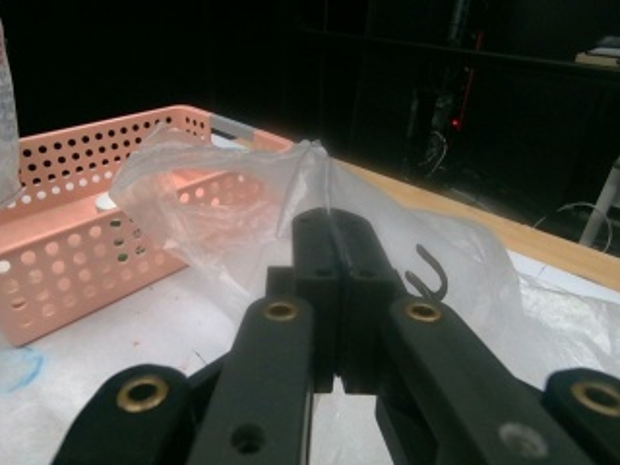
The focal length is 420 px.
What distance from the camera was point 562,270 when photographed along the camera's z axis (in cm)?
41.3

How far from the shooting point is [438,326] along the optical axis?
0.07m

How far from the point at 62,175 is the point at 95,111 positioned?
2.221 feet

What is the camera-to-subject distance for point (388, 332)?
6.9cm

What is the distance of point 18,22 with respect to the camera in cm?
83.9

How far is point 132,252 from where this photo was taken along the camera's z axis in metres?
0.32

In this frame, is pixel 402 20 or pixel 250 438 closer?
pixel 250 438

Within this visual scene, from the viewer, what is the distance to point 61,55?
92.3 centimetres

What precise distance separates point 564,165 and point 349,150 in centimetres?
78.8

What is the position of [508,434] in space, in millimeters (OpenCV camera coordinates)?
(21, 22, 46)

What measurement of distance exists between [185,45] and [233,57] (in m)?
0.17

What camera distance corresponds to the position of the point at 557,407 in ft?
0.18

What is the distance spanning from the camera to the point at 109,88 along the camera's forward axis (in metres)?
1.03

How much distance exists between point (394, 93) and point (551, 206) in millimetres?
751

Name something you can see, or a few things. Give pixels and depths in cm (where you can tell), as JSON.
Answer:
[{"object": "bag", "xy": [223, 185]}, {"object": "basket", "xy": [59, 243], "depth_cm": 27.5}]

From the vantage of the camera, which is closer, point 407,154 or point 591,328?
point 591,328

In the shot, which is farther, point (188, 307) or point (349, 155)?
point (349, 155)

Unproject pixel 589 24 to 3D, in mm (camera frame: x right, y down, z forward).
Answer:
(1001, -748, 1540)
